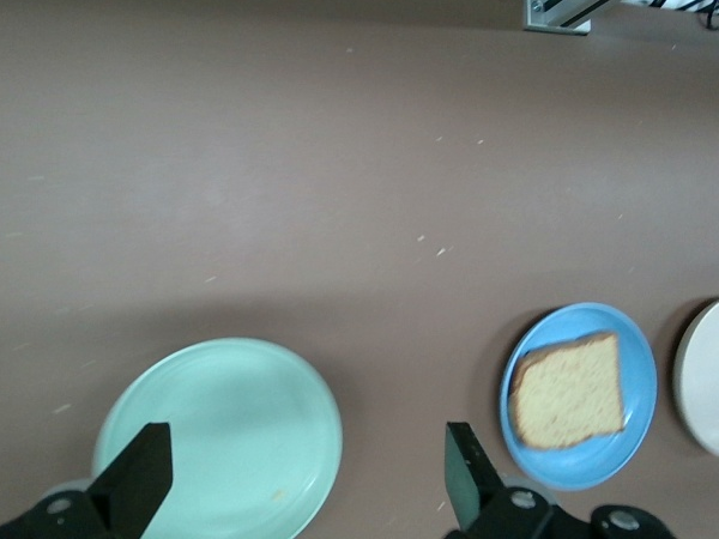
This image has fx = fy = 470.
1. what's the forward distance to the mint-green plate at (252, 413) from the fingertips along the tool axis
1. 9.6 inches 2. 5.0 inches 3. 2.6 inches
1
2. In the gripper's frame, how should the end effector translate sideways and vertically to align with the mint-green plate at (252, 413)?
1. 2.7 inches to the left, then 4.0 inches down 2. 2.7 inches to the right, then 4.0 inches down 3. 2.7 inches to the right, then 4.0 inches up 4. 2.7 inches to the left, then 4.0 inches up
1
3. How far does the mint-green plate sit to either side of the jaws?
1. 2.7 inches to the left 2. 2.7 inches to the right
1
